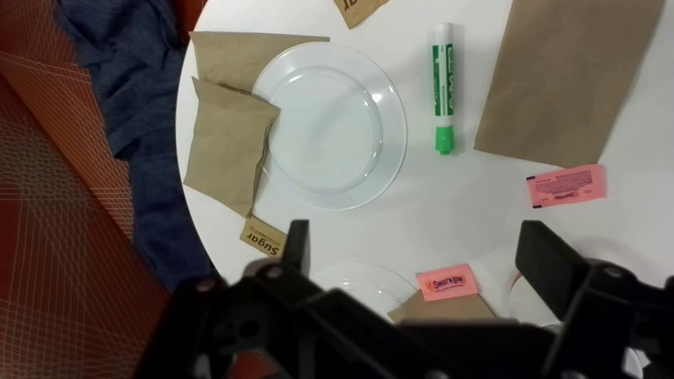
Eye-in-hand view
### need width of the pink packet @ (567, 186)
33 millimeters

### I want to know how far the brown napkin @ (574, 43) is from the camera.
323 millimeters

